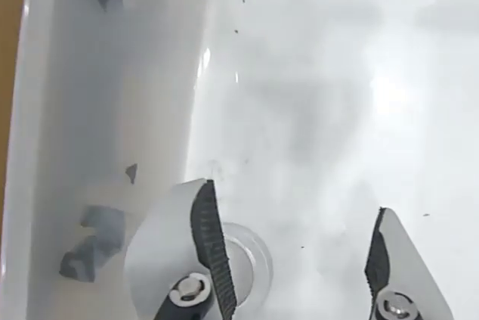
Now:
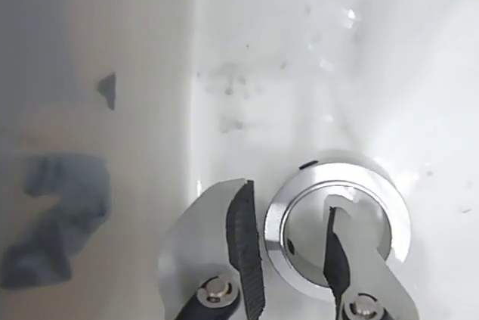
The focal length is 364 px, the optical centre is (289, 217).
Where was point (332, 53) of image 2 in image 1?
[278, 154]
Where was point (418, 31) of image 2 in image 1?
[333, 142]
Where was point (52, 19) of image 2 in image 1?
[107, 135]
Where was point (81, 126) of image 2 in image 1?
[113, 192]
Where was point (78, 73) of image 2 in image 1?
[116, 162]
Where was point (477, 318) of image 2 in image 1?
out of view
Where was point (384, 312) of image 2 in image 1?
moved
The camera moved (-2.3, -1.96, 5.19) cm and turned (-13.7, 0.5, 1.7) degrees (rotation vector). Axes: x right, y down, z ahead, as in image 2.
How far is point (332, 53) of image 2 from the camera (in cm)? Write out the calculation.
Match in image 1: (278, 154)
Lens distortion: small
With the camera's turn undone = (278, 154) rotated by (13.7, -0.5, -1.7) degrees = (271, 59)
Shift in x = 271 - 332 = -61 px
Pixels from centre = 271 - 289 = -18 px
Depth = (focal length * move right - pixels from centre * move ahead) / shift = (364 * (-2.3) - (-18) * 5.19) / (-61) = (-837.2 - (-93.42)) / (-61) = -743.78 / (-61) = 12.2 cm
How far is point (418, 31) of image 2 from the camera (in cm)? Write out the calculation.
Match in image 1: (333, 142)
Lens distortion: small
With the camera's turn undone = (333, 142) rotated by (13.7, -0.5, -1.7) degrees = (330, 43)
Shift in x = 330 - 418 = -88 px
Pixels from centre = 330 - 289 = 41 px
Depth = (focal length * move right - pixels from centre * move ahead) / shift = (364 * (-2.3) - 41 * 5.19) / (-88) = (-837.2 - 212.79) / (-88) = -1049.99 / (-88) = 11.9 cm
